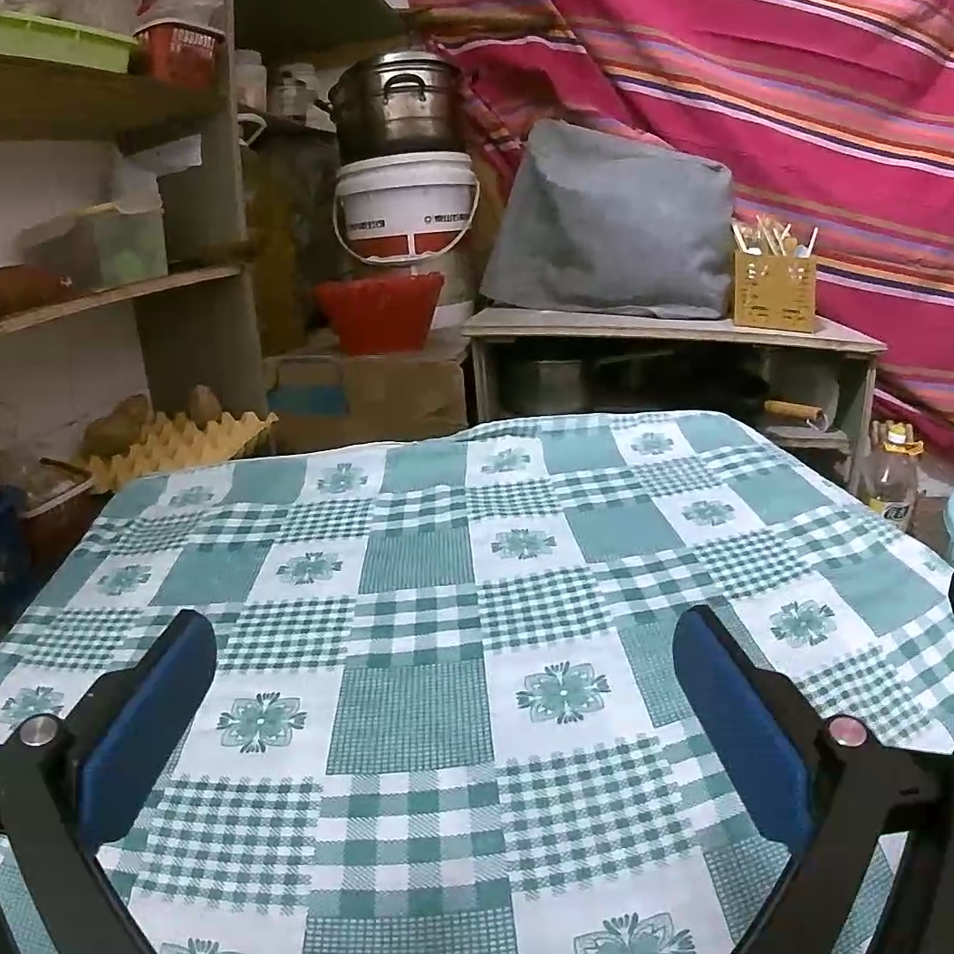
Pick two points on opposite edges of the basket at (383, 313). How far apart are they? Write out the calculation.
Real size ≈ 18.4 cm
Edges: (328, 319), (434, 309)
Size in the image = √((434 - 328)² + (319 - 309)²) = 106 px
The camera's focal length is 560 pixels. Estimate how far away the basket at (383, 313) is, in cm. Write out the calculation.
Distance from the camera = focal length × real size / size in the image = 560 × 18.4 / 106 = 97.2 cm
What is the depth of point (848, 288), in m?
0.996
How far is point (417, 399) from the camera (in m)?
0.864
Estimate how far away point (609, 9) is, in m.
0.900
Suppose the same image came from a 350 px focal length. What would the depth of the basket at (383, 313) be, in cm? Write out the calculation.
Distance from the camera = focal length × real size / size in the image = 350 × 18.4 / 106 = 60.8 cm
